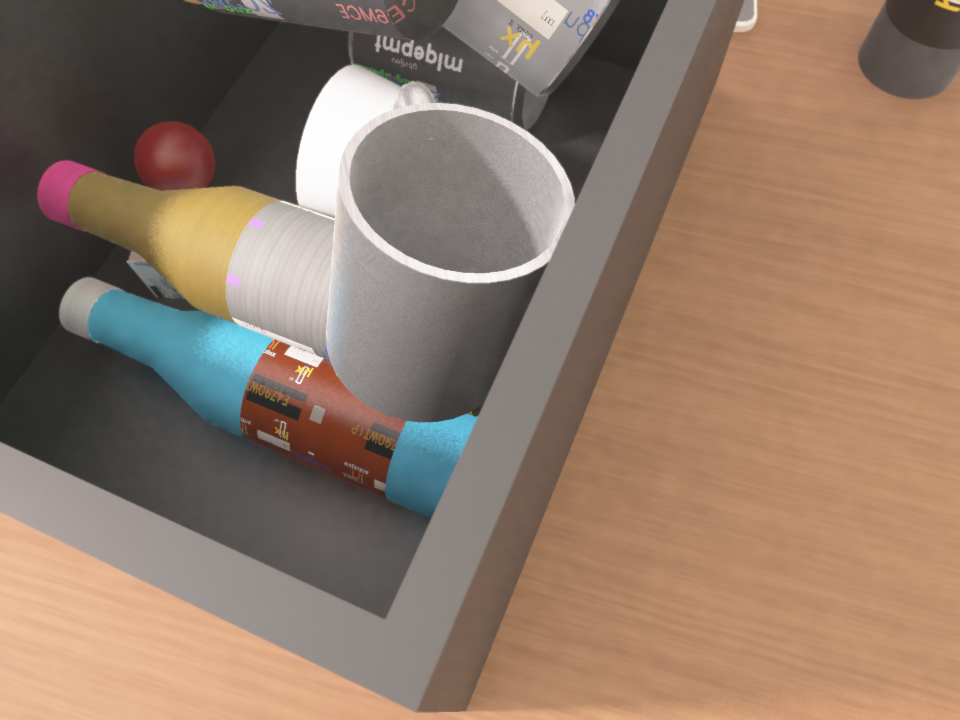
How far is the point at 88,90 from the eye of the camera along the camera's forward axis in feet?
1.275

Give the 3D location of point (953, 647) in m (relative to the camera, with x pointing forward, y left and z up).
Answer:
(0.349, -0.216, -0.131)

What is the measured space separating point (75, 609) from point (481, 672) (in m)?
0.196

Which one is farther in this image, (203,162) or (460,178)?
(203,162)

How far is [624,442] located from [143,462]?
0.247 metres

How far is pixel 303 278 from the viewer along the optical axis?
1.026 ft

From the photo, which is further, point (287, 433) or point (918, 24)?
point (918, 24)

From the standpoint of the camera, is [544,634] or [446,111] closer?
[446,111]

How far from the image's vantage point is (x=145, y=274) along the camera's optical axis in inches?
16.11

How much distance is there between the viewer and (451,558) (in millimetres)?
155

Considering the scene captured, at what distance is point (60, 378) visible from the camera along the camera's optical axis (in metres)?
0.414

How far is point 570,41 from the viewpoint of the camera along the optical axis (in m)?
0.348

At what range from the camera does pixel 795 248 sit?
43.9 cm

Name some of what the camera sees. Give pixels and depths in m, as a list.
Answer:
- mug (445, 219): 0.274 m
- bottle (273, 395): 0.344 m

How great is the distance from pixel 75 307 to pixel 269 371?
11.6 centimetres

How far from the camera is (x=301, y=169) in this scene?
345 mm

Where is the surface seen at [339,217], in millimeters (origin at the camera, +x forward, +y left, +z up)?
(214, 39, 40)

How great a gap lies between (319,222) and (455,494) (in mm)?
198
